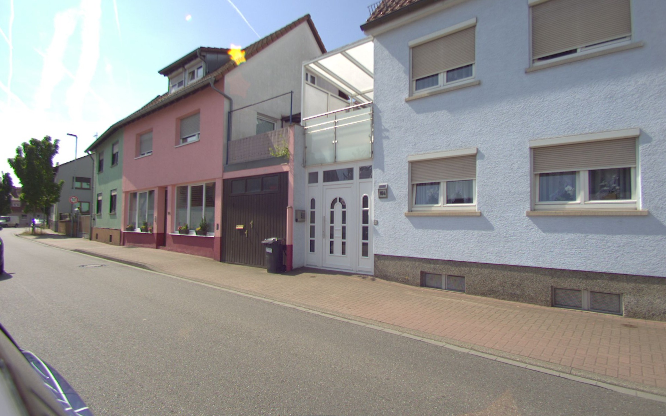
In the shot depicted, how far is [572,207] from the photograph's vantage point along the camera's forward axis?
596cm

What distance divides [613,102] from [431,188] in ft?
11.3

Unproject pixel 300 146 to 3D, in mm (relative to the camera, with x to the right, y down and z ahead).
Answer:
(-779, -1651, 9707)

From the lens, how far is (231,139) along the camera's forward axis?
11703mm

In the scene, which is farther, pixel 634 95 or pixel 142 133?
pixel 142 133

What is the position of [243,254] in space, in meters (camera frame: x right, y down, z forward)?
(-2.67, 1.48, 10.98)

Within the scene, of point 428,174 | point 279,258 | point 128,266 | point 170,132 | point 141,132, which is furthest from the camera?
point 141,132

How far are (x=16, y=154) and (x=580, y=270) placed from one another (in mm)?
40375

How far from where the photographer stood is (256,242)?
34.7 ft

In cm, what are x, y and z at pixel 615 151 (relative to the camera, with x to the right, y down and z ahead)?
(465, -87, 559)

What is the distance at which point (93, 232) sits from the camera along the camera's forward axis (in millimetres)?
22986

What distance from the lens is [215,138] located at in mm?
12142

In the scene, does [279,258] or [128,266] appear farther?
[128,266]

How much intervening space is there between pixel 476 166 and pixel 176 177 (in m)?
11.5

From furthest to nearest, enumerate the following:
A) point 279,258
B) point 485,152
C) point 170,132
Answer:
point 170,132, point 279,258, point 485,152

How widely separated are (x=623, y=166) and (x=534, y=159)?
4.23 ft

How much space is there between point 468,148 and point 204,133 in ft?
30.8

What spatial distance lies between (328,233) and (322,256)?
63 centimetres

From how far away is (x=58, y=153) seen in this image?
3207cm

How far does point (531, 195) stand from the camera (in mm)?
6245

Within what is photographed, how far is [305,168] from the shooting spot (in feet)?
32.3

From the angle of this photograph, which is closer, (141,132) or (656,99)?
(656,99)

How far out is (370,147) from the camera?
853 cm
